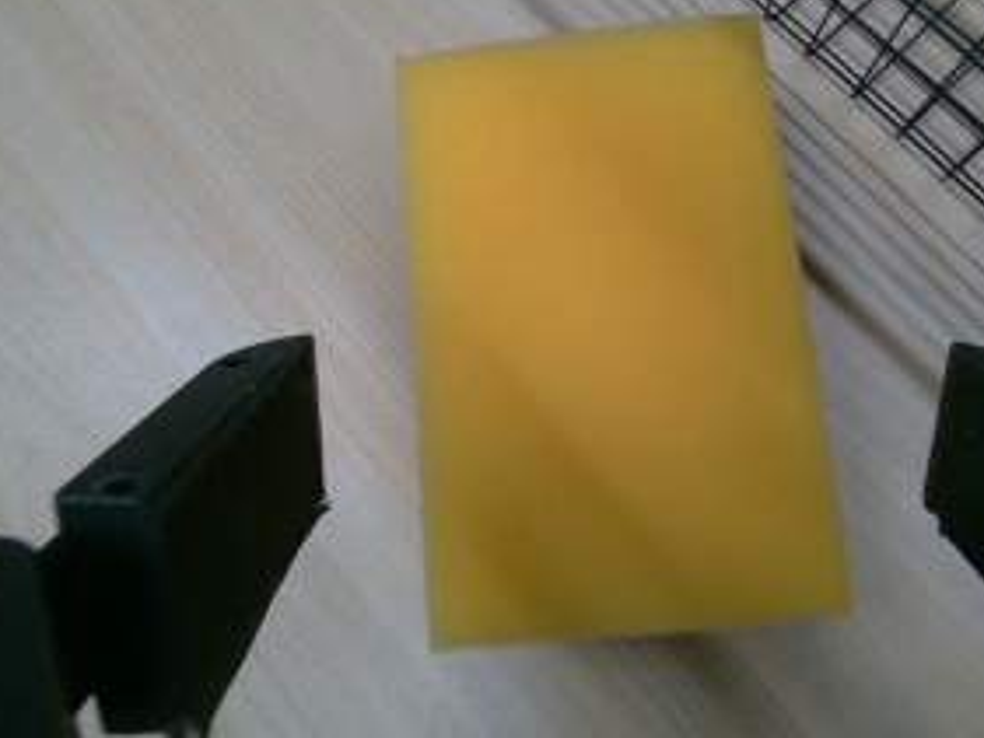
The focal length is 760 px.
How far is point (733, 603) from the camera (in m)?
0.12
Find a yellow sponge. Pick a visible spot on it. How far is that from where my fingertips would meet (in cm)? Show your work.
Where the fingertips would meet: pixel (608, 362), depth ≈ 11.2 cm
Yellow sponge: pixel (628, 501), depth ≈ 12.4 cm
Ahead = object depth - fingertip depth = 12.4 - 11.2 = 1.2 cm
Right of the fingertips ≈ 0.4 cm
Down from the fingertips ≈ 2.3 cm
Straight-line distance = √(ahead² + right² + down²) = √(1.2² + 0.4² + 2.3²) = 2.6 cm
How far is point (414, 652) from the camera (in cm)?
15.0
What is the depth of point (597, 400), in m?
0.13
